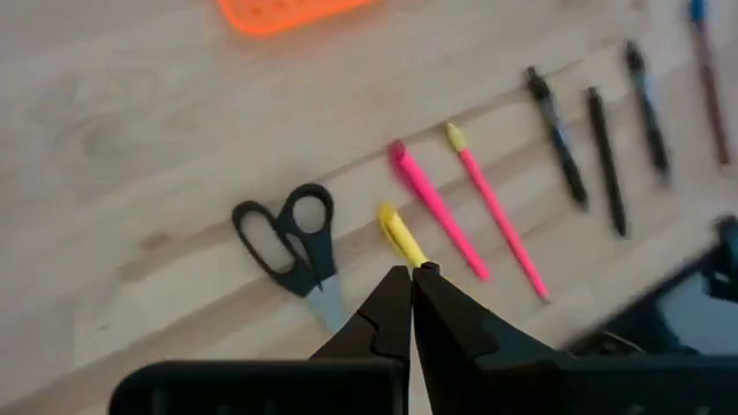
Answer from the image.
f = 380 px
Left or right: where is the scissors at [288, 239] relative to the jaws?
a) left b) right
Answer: a
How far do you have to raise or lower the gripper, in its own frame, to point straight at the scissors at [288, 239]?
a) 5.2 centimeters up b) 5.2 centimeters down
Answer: b
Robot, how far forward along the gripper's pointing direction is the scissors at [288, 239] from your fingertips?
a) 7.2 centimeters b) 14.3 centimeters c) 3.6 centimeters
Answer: b
